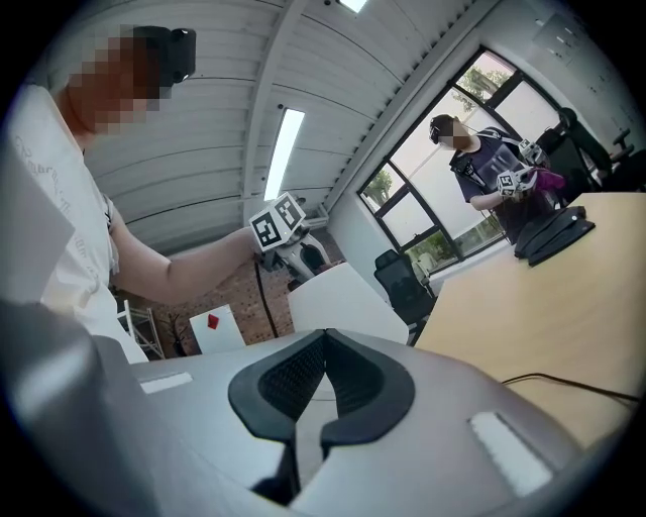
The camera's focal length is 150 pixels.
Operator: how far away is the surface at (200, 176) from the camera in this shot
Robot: 1420 millimetres
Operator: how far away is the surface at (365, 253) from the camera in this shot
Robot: 3138 millimetres
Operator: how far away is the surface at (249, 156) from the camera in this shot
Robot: 1408 millimetres
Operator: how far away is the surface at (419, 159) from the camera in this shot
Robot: 2013 millimetres
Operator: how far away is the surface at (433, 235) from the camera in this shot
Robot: 2214 millimetres
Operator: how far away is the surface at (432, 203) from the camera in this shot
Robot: 2082 millimetres
